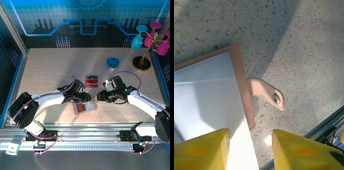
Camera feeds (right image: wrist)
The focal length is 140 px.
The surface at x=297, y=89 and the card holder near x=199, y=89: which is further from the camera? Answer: The surface at x=297, y=89 is more distant.
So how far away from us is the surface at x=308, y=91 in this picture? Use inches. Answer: Somewhere near 10.4 in.
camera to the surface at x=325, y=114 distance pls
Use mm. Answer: The depth is 372 mm.
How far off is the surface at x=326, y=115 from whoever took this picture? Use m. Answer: Approximately 0.376 m.
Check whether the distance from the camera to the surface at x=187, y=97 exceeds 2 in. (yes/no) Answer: Yes.
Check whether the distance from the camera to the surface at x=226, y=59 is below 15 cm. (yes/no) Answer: Yes.
